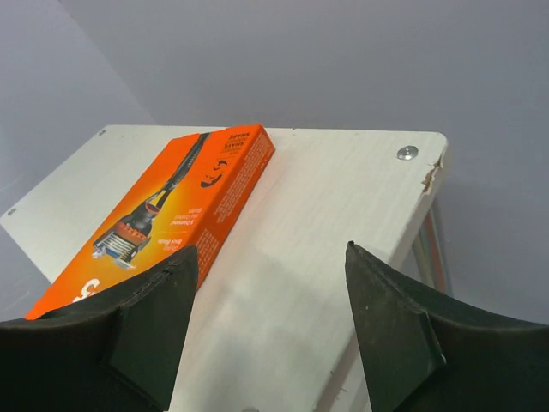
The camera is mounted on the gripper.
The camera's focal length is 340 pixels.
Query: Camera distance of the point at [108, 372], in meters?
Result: about 0.070 metres
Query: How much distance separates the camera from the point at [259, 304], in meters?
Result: about 0.168 metres
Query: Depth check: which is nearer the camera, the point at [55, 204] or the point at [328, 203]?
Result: the point at [328, 203]
